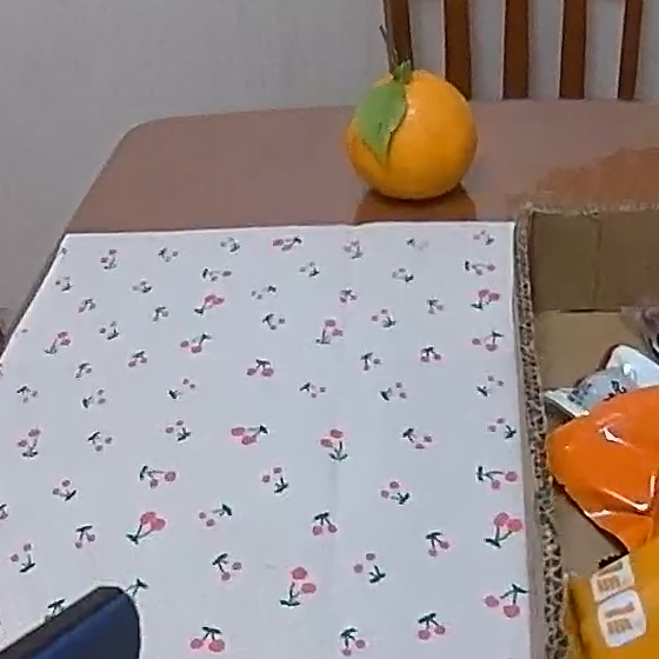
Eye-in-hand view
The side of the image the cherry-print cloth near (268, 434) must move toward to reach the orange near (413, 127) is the right.
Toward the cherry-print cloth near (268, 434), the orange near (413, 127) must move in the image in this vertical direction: down.
